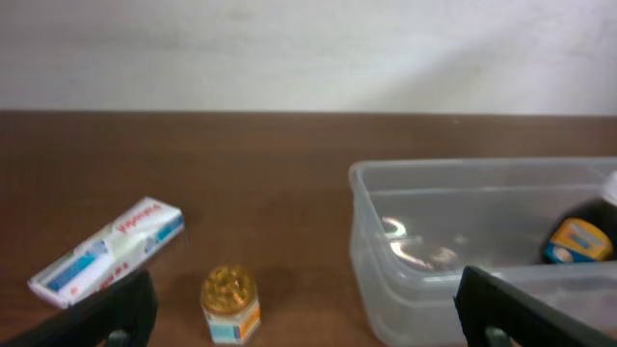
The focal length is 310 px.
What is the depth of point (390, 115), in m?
0.66
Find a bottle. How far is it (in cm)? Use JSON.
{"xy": [581, 240], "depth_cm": 29.4}
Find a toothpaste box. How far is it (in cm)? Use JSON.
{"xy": [110, 254], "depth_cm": 27.1}
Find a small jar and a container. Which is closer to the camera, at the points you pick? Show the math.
Small jar: at (229, 303), depth ≈ 22.1 cm
Container: at (450, 215), depth ≈ 33.7 cm
Comparison: 22.1 < 33.7
Closer: small jar
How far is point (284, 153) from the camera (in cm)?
49.9
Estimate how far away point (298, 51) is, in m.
0.58
